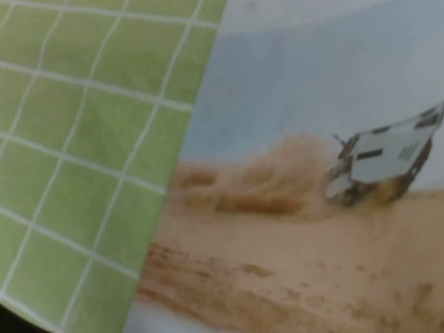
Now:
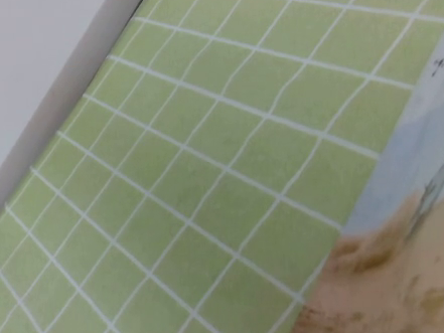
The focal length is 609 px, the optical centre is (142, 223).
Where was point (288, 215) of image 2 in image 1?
[71, 173]
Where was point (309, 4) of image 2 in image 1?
out of view
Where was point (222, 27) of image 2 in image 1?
out of view
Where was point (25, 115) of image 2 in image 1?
out of view
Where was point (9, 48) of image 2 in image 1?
out of view
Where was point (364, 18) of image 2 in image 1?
out of view
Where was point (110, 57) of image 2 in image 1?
out of view
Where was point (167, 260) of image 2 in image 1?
out of view
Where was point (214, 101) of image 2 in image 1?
out of view
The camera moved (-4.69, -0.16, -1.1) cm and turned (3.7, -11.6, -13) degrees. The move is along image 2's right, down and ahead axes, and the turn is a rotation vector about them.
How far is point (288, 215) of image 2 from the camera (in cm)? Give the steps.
Same point in image 1: (71, 173)
Lens distortion: small
Corrected for the turn = (71, 173) rotated by (-3.7, 11.6, 13) degrees = (202, 212)
Disparity in x = 202 - 288 = -86 px
Pixels from centre = 202 - 142 = 60 px
Depth = (focal length * move right - pixels from centre * move ahead) / disparity = (609 * (-4.69) - 60 * (-1.1)) / (-86) = (-2856.21 - (-66)) / (-86) = -2790.21 / (-86) = 32.4 cm
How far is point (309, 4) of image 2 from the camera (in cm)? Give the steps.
Same point in image 1: out of view, so can't triangulate
Estimated depth: about 40.0 cm
